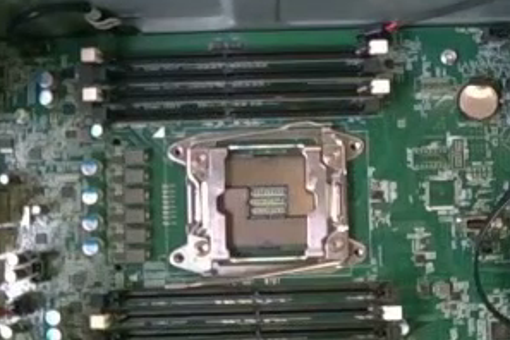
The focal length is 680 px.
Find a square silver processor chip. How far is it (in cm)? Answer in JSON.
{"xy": [267, 188], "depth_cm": 35.6}
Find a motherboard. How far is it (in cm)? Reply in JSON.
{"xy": [229, 222], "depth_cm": 35.4}
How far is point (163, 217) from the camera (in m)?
0.36
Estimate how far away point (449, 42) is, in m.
0.36
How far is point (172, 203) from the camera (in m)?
0.36
